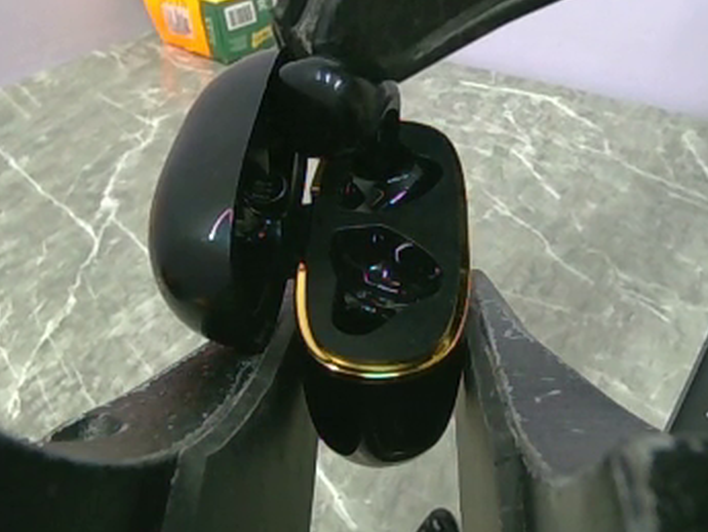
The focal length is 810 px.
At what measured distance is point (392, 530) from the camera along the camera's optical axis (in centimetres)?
37.9

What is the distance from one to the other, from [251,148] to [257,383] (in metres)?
0.029

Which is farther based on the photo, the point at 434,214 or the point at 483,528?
the point at 434,214

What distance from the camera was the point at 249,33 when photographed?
0.838 meters

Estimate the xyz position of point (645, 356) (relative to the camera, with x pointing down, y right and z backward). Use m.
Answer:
(0.052, 0.167, -0.454)

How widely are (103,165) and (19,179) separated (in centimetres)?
6.5

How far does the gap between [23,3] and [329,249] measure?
810mm

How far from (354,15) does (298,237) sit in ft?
0.106

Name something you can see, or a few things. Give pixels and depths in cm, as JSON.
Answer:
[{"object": "black earbud", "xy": [325, 83], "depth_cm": 10.9}]

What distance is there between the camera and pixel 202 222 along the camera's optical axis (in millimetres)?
95

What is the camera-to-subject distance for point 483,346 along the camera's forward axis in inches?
4.15

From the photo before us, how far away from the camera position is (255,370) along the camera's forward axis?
0.098 meters

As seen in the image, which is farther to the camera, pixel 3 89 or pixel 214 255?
pixel 3 89

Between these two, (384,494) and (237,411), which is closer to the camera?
(237,411)

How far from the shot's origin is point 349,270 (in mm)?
114

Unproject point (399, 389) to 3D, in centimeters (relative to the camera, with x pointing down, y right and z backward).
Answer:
(1.6, 0.6, -10.6)

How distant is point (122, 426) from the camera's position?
79mm

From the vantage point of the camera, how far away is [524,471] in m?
0.063
